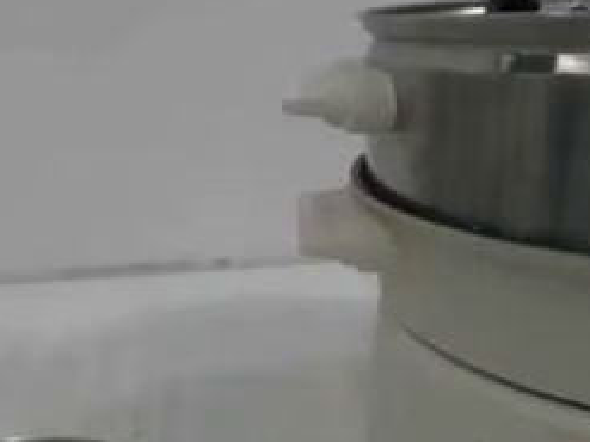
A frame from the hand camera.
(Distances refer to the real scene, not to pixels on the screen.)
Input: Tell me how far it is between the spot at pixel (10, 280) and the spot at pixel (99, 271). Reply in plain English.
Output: The Euclidean distance from the spot at pixel (10, 280) to the spot at pixel (99, 271) measures 3.3 in.
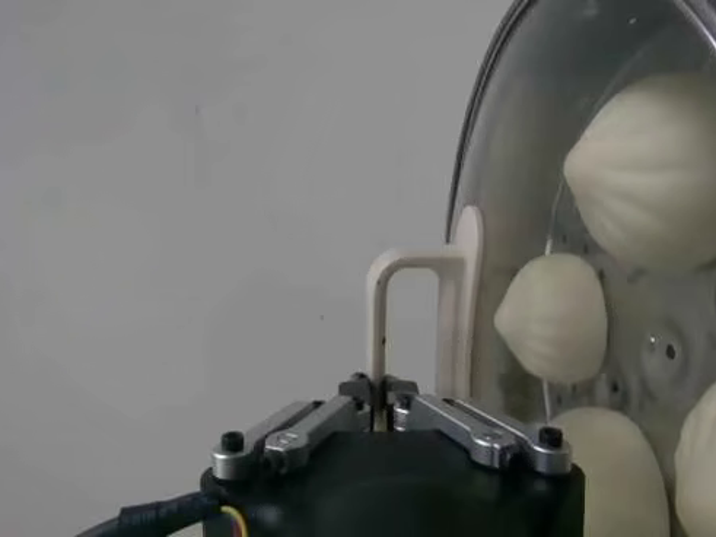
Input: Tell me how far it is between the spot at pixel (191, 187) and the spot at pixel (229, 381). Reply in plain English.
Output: The Euclidean distance from the spot at pixel (191, 187) to the spot at pixel (229, 381) measures 9.1 in.
